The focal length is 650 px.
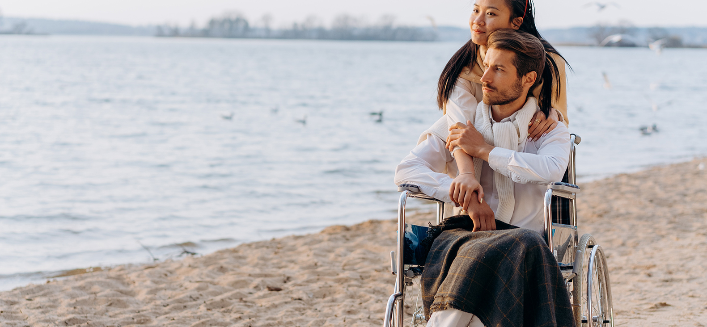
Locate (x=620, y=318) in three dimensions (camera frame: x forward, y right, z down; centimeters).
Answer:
(373, 152, 88)

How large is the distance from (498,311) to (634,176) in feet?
28.2

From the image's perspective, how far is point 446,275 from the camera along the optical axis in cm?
214

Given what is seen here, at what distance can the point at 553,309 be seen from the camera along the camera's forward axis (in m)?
2.02

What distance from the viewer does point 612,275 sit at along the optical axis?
4.79 metres

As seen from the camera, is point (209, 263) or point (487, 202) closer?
point (487, 202)

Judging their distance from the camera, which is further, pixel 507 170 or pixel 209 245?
pixel 209 245

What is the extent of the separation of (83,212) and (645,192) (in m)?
6.81

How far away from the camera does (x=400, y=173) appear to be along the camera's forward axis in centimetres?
238

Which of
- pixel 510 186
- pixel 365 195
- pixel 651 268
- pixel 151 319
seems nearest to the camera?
pixel 510 186

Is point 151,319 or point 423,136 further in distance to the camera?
point 151,319

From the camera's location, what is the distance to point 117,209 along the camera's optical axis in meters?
7.66

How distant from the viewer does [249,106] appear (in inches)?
845

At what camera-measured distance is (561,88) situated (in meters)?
2.62

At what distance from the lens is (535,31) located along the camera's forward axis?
8.55 ft

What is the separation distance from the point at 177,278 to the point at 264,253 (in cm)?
96

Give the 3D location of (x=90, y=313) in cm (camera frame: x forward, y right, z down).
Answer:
(400, -161, 92)

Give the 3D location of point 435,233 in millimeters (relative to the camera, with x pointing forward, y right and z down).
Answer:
(2315, 291, 247)

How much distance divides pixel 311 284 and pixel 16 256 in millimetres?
2935

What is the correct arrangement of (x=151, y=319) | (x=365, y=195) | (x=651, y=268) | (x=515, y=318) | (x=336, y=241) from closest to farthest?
(x=515, y=318)
(x=151, y=319)
(x=651, y=268)
(x=336, y=241)
(x=365, y=195)

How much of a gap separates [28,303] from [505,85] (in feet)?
11.2

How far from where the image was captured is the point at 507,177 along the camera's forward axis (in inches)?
93.1

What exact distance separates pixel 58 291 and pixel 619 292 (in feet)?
12.4
